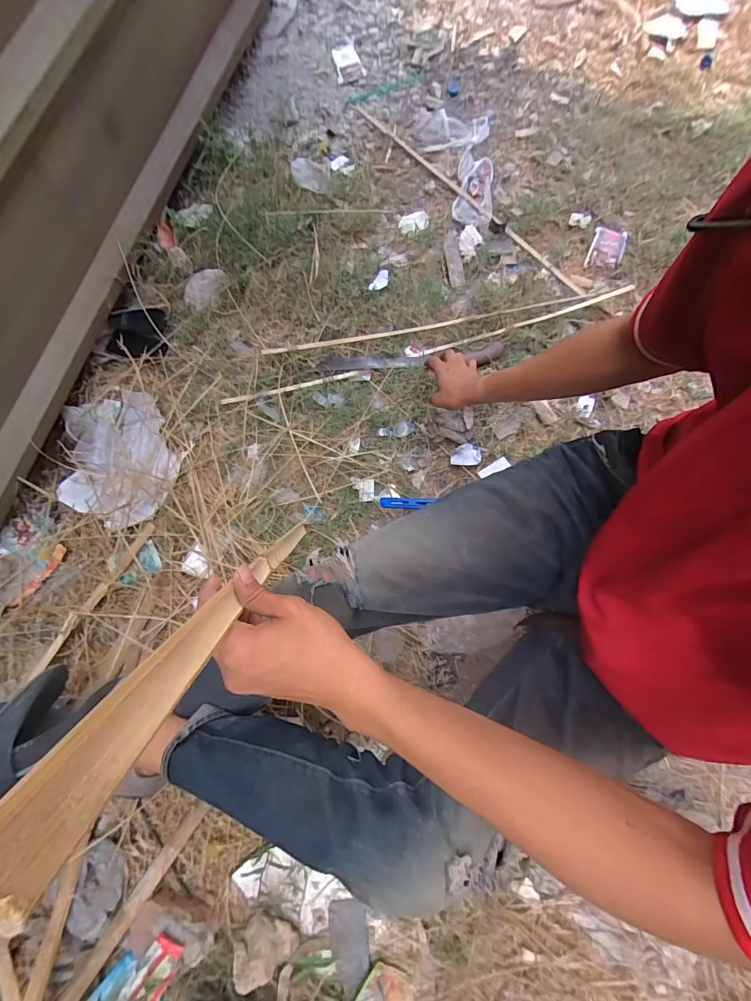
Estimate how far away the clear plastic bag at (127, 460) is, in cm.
80.5
